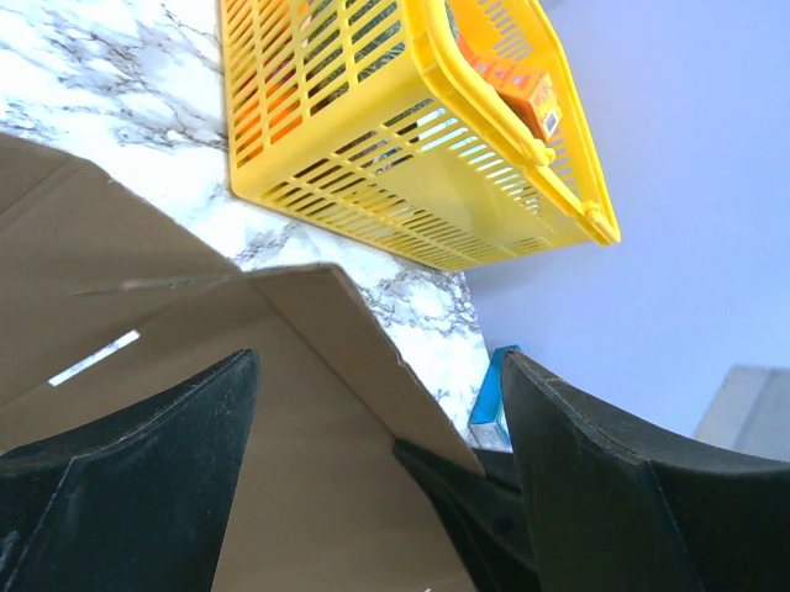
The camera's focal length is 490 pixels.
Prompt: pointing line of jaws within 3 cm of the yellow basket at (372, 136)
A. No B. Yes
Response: A.

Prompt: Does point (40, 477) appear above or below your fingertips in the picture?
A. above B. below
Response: B.

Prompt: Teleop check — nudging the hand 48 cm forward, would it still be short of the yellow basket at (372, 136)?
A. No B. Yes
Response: A.

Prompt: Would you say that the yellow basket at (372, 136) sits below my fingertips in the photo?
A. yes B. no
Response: B.

